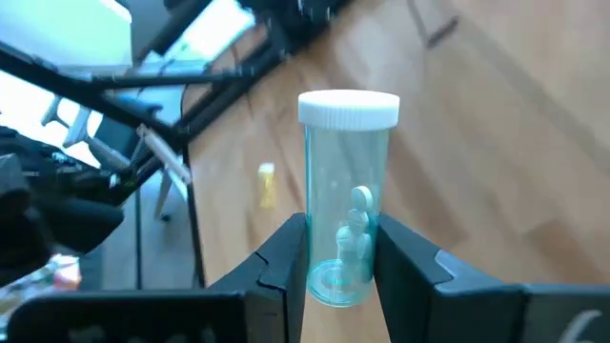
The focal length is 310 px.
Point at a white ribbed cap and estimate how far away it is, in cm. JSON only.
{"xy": [337, 109], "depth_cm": 8.0}
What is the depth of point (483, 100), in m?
0.37
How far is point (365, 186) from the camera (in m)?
0.09
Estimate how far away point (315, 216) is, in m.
0.10
